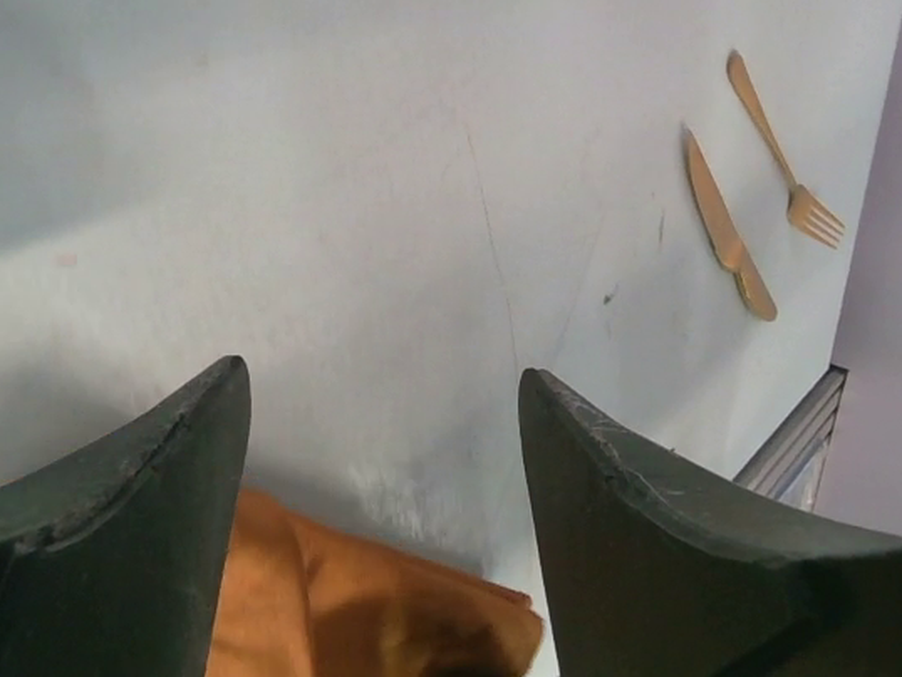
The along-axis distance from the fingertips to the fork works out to 0.262 meters.
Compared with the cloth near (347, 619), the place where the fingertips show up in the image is higher.
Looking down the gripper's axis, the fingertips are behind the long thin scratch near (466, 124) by 0.111 meters.
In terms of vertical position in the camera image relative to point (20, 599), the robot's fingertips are further up.
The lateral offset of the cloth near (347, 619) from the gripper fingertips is 0.012 meters to the left.
